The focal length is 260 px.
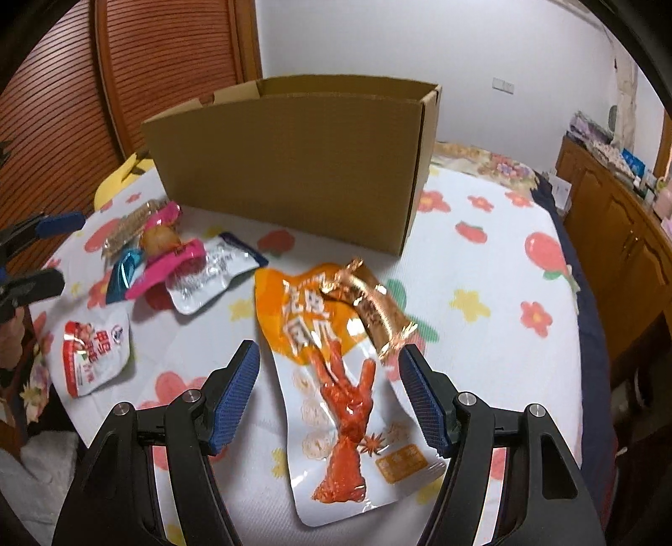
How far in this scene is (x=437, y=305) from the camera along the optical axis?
0.172 metres

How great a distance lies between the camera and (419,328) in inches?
6.33

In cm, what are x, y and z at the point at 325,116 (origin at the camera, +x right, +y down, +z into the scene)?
(-0.2, -10.2, 14.0)

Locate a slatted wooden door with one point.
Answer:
(76,105)

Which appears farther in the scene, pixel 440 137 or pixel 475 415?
pixel 440 137

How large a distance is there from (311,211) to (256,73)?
7.307ft

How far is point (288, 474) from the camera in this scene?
0.340 feet

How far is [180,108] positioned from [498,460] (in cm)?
46.1

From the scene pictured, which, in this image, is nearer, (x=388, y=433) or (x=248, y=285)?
(x=388, y=433)

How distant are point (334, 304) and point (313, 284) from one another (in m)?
0.021

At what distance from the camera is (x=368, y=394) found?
120 mm

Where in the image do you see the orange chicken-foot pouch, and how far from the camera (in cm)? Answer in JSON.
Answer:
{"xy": [336, 366], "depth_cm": 13.1}

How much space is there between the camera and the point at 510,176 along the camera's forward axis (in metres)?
0.909

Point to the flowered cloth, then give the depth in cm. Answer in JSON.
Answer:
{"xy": [483, 261], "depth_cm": 19.9}

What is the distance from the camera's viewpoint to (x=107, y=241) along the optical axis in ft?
0.675

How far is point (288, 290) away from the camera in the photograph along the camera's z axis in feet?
0.559

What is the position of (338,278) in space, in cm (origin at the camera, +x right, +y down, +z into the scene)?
(0.6, 0.0, 17.2)

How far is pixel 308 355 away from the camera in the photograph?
5.28 inches

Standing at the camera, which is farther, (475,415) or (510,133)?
(510,133)

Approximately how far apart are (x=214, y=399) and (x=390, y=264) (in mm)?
162

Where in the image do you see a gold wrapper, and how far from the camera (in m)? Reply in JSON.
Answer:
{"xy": [370, 307], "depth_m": 0.156}
